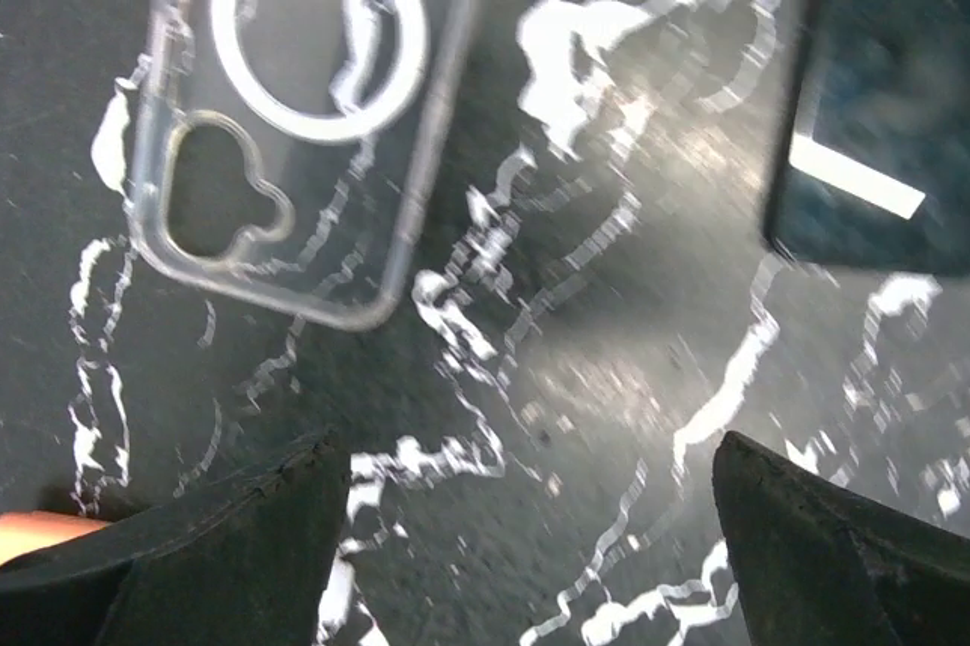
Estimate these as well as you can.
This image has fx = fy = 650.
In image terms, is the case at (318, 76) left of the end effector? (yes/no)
yes
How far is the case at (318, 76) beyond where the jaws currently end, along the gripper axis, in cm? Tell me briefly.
That'd be 9.3 cm.
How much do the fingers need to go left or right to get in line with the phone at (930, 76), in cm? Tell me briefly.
10.6 cm right, approximately.
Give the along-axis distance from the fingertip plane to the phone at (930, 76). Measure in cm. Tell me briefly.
Around 8.8 cm to go.
